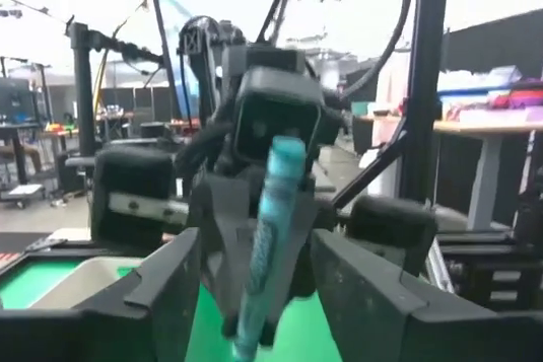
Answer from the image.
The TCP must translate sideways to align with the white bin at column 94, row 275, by 19.6 cm to the left.
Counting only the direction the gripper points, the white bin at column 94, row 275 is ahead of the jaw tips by 29.0 cm.
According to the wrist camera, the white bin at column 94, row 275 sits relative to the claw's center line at 21.8 cm down.
